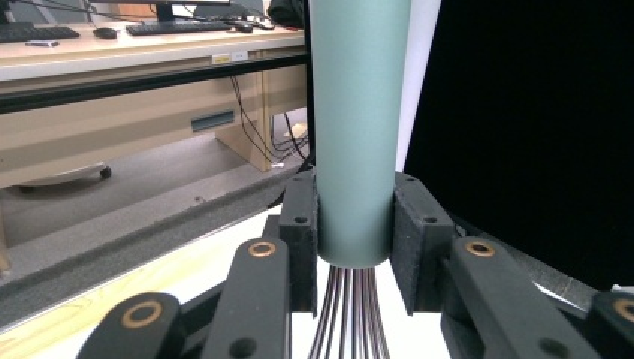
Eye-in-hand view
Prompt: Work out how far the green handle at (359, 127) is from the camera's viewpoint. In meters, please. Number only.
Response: 0.081

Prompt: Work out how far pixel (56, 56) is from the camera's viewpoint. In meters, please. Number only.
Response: 1.020

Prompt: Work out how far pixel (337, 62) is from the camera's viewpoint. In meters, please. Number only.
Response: 0.077

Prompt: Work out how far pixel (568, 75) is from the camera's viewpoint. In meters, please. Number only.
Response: 0.714

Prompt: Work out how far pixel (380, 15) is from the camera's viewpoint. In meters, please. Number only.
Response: 0.074

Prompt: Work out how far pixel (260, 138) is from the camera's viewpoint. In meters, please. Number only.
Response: 1.732

